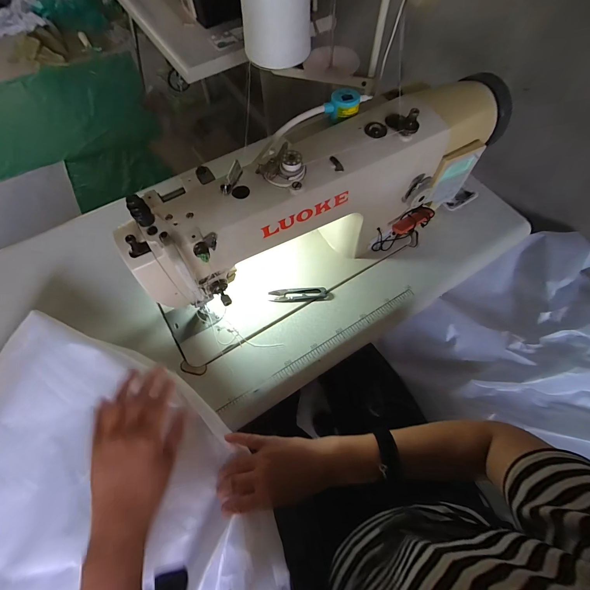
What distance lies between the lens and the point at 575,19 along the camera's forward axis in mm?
671

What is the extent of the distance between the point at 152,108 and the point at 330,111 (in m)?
2.224

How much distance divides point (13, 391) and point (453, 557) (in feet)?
1.873

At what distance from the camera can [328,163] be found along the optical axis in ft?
1.229

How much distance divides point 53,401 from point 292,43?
2.657ft

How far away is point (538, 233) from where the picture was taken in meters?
0.833

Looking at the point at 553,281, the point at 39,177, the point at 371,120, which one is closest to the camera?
the point at 371,120

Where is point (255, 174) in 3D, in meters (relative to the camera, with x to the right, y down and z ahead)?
(-0.048, -0.146, 0.367)

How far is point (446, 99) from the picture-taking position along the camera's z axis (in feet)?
1.455

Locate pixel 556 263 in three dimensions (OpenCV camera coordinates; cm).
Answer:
(66.9, -8.1, 77.4)

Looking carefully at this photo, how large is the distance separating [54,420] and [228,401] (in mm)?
240

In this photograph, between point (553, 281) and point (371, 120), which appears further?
point (553, 281)

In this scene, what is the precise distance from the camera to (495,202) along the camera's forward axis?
24.92 inches

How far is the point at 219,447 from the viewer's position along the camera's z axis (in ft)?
1.428

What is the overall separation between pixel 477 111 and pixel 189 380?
58.7cm

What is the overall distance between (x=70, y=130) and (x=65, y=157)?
24.9 cm

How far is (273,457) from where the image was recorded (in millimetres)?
384

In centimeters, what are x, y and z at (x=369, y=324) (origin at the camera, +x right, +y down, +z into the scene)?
(12.7, 5.0, 51.8)

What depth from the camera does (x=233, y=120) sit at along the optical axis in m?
1.899

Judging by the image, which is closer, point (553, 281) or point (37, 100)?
point (553, 281)

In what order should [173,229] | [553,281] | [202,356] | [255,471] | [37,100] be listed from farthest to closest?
[37,100] > [553,281] > [202,356] > [255,471] > [173,229]

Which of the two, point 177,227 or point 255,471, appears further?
point 255,471

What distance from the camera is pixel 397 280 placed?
674 mm
